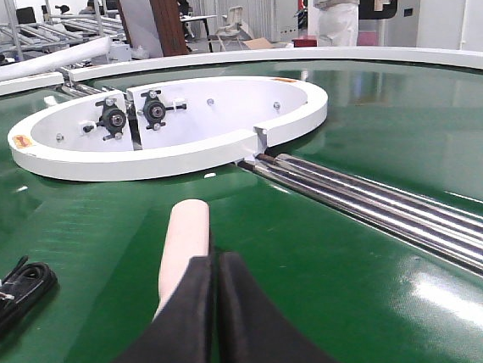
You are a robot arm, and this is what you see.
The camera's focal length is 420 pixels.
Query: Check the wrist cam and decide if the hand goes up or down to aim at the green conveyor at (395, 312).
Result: Move the hand down.
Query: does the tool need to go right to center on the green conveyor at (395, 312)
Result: yes
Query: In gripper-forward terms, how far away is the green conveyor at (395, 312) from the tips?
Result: The green conveyor at (395, 312): 17 centimeters.
